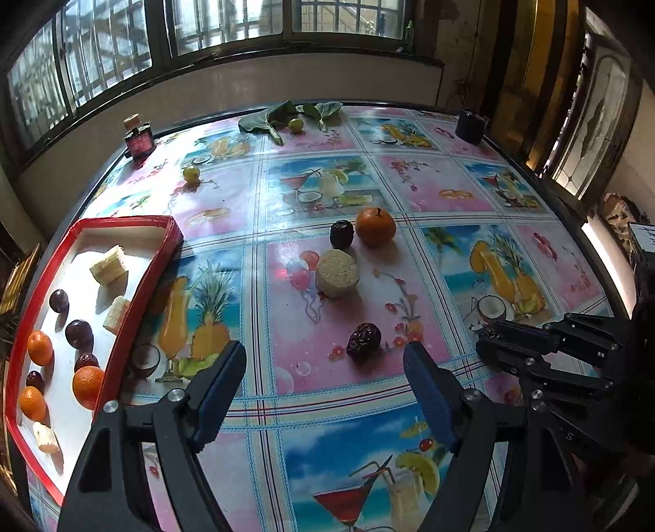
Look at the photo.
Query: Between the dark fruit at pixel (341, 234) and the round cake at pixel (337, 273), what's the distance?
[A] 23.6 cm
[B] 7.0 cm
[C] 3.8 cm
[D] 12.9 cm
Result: C
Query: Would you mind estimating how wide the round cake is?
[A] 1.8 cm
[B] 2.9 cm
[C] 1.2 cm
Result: B
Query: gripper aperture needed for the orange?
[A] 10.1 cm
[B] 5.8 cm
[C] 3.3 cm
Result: C
